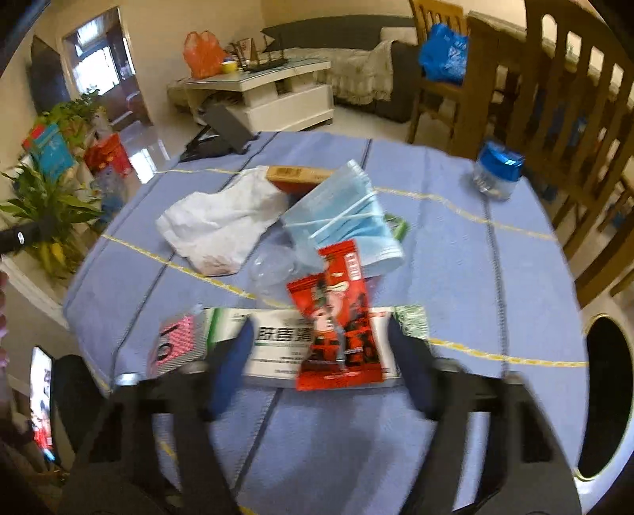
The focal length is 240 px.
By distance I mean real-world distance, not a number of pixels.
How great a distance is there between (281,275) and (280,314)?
0.057 meters

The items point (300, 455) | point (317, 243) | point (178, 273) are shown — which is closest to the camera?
point (300, 455)

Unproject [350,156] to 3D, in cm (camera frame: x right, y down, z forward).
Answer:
(4.1, -13.6, 31.3)

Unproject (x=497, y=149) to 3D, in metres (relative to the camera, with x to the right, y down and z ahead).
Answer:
(0.225, -0.134, 0.227)

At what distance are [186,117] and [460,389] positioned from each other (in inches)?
115.70

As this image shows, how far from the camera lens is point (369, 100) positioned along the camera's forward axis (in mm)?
1357

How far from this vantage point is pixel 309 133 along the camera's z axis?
37.3 centimetres

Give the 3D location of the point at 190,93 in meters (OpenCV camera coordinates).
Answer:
(-1.082, -1.357, 1.490)

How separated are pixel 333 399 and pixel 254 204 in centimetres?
21.2

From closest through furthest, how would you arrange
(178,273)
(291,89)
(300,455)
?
(300,455) → (178,273) → (291,89)

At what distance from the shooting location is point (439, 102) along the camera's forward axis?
134.2 centimetres

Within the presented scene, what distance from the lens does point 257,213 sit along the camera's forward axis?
0.254 m

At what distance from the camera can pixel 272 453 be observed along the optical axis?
0.118 m

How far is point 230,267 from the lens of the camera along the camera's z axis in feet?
0.707

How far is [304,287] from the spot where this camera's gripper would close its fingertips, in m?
0.023

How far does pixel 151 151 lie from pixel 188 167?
1976mm

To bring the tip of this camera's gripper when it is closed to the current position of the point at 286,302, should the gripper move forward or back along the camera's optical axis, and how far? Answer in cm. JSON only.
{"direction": "forward", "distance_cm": 6.2}

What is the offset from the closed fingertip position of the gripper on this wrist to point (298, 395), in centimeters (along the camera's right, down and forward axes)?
(-1.6, 5.7, 1.5)

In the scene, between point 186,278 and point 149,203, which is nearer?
point 186,278

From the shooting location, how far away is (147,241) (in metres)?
0.252

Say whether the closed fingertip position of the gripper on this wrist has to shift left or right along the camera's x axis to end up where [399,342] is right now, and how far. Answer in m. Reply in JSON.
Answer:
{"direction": "right", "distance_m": 0.032}

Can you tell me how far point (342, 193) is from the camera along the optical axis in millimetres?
189

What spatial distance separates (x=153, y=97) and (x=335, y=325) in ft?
10.821

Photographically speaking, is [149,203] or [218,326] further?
[149,203]

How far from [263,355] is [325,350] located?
0.047m

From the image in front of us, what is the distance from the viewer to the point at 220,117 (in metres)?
0.331

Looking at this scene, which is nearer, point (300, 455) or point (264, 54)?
point (300, 455)
